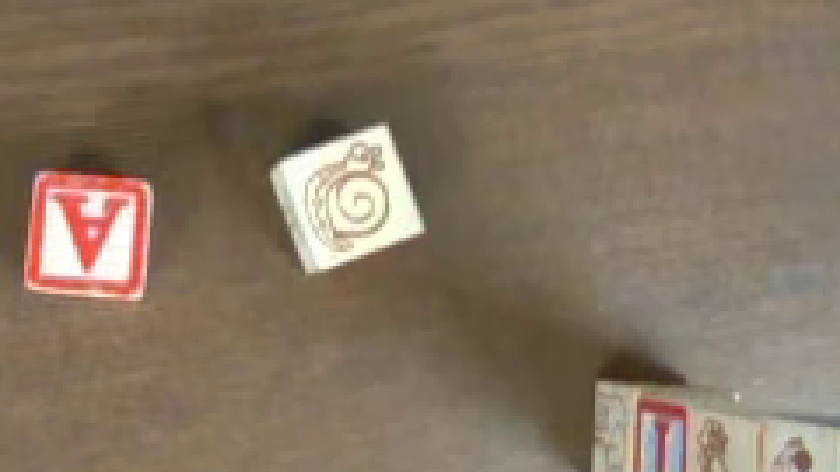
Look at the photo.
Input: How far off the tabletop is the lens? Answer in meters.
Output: It's 0.322 m up.
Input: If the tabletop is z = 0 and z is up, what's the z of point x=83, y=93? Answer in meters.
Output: It's 0.000 m up.
